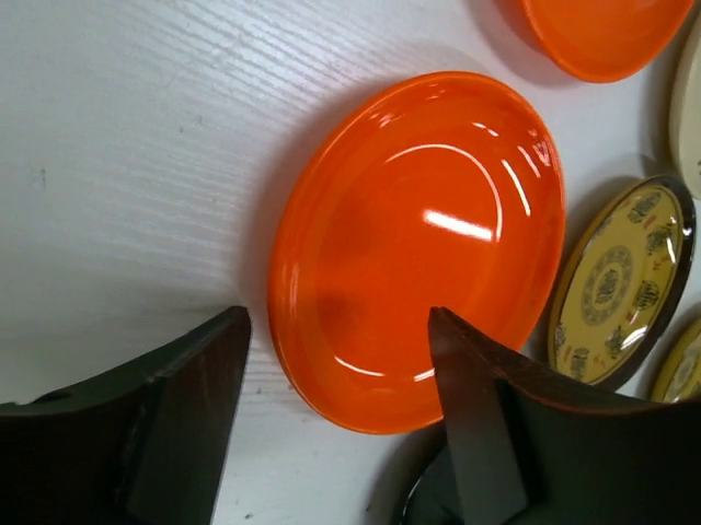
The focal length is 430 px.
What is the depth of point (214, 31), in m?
0.121
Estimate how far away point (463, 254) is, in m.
0.193
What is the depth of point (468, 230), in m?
0.190
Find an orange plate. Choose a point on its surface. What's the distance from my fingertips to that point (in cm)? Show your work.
Where the fingertips would meet: at (336, 315), depth: about 14.9 cm
Orange plate: at (416, 241), depth: about 17.7 cm
Ahead = object depth - fingertip depth = 17.7 - 14.9 = 2.8 cm
Right of the fingertips: about 3.2 cm
Down from the fingertips: about -2.8 cm
Straight-line distance = sqrt(ahead^2 + right^2 + down^2) = sqrt(2.8^2 + 3.2^2 + (-2.8)^2) = 5.1 cm
